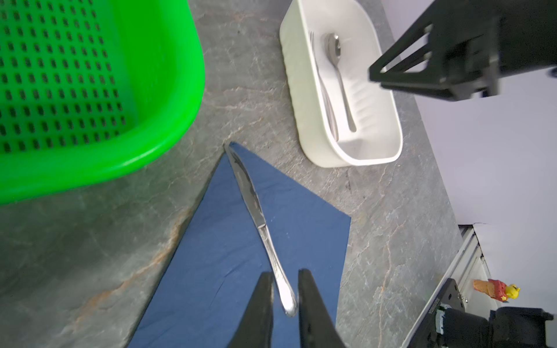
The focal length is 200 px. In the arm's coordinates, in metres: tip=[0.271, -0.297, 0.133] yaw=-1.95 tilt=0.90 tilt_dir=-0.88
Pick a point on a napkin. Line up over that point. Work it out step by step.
Napkin: at (216, 246)
Spot straight below the gripper: (280, 284)
Error right in the image ≈ -0.001 m
Error up in the image ≈ 0.011 m
Image right, in the arm's axes = (cos(yaw), sin(yaw)) = (cos(-1.95), sin(-1.95)) = (-0.370, -0.929)
Image up, in the arm's axes = (-sin(yaw), cos(yaw)) = (0.929, -0.370)
Move = error right × image right + error up × image up = -0.001 × (-0.370, -0.929) + 0.011 × (0.929, -0.370) = (0.011, -0.003) m
Target = tip + move = (0.271, -0.297) + (0.011, -0.003) = (0.282, -0.300) m
Distance to move = √(0.011² + (-0.003)²) = 0.011 m
Lined up to begin with (within 0.02 m)? 0.011 < 0.02, so yes
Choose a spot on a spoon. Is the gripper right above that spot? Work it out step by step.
Spoon: at (341, 75)
Spot straight below the gripper: (280, 284)
Error right in the image ≈ 0.189 m
Error up in the image ≈ 0.276 m
Image right, in the arm's axes = (cos(yaw), sin(yaw)) = (cos(-1.95), sin(-1.95)) = (-0.370, -0.929)
Image up, in the arm's axes = (-sin(yaw), cos(yaw)) = (0.929, -0.370)
Move = error right × image right + error up × image up = 0.189 × (-0.370, -0.929) + 0.276 × (0.929, -0.370) = (0.186, -0.278) m
Target = tip + move = (0.271, -0.297) + (0.186, -0.278) = (0.457, -0.575) m
Distance to move = √(0.186² + (-0.278)²) = 0.334 m
Lined up (within 0.02 m)? 0.334 ≥ 0.02, so no
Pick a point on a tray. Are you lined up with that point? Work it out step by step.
Tray: at (301, 120)
Spot straight below the gripper: (280, 284)
Error right in the image ≈ 0.090 m
Error up in the image ≈ 0.157 m
Image right, in the arm's axes = (cos(yaw), sin(yaw)) = (cos(-1.95), sin(-1.95)) = (-0.370, -0.929)
Image up, in the arm's axes = (-sin(yaw), cos(yaw)) = (0.929, -0.370)
Move = error right × image right + error up × image up = 0.090 × (-0.370, -0.929) + 0.157 × (0.929, -0.370) = (0.113, -0.142) m
Target = tip + move = (0.271, -0.297) + (0.113, -0.142) = (0.384, -0.439) m
Distance to move = √(0.113² + (-0.142)²) = 0.181 m
Lined up (within 0.02 m)? 0.181 ≥ 0.02, so no
